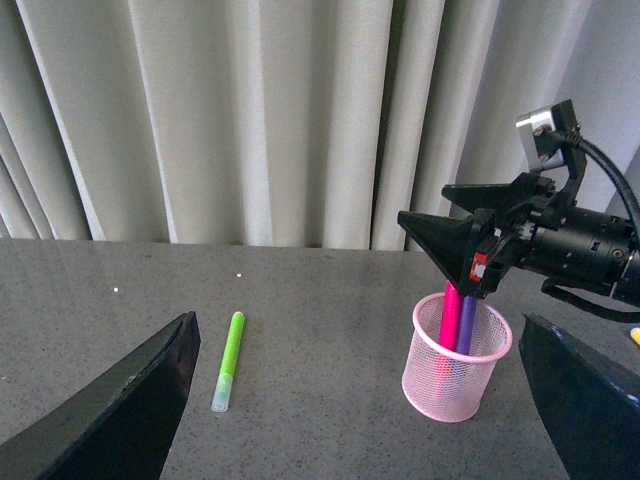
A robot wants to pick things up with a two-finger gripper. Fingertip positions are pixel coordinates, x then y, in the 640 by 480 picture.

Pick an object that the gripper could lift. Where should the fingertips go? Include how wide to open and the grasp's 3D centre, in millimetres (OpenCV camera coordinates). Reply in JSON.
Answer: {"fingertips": [[215, 355], [247, 356]], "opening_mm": 36, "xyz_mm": [-100, 125, 452]}

